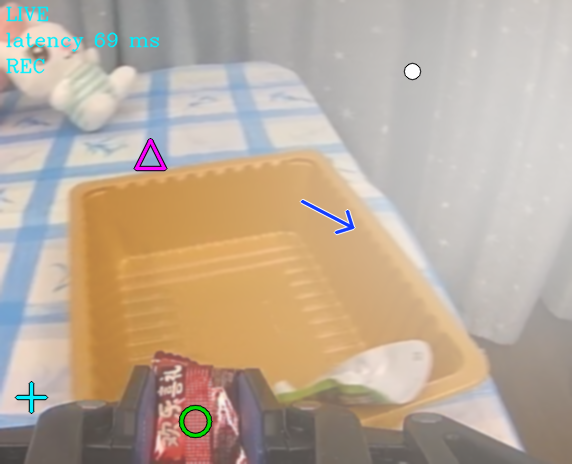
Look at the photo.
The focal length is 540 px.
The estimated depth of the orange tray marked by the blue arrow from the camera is 15.5 inches.
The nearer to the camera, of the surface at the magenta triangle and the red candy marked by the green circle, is the red candy marked by the green circle.
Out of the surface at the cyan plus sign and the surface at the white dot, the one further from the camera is the surface at the white dot.
